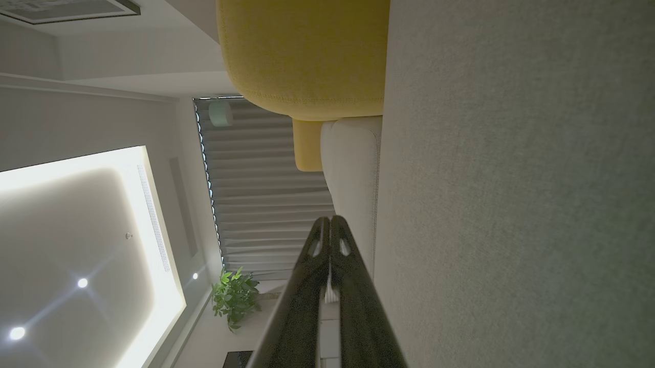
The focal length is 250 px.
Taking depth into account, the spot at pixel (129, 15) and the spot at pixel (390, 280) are 191.5 centimeters apart.
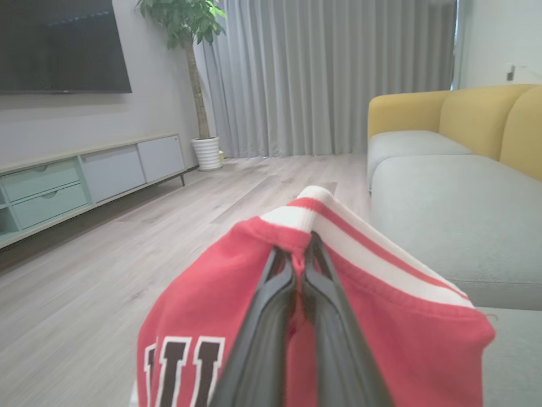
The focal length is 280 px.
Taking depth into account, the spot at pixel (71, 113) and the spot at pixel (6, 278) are 127.6 centimeters apart.
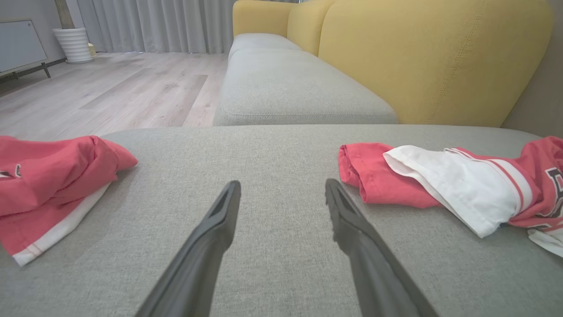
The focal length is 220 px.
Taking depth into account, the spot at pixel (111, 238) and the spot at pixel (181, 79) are 217.0 centimeters apart.
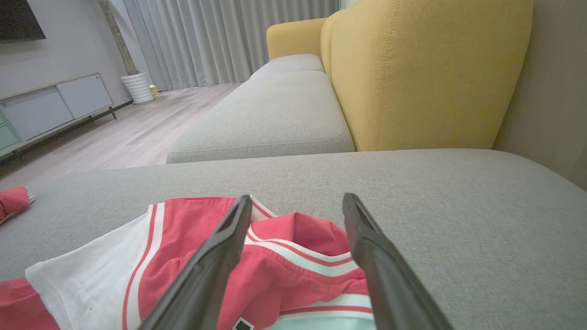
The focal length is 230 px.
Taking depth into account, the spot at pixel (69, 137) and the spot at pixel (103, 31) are 161.0 centimeters apart.
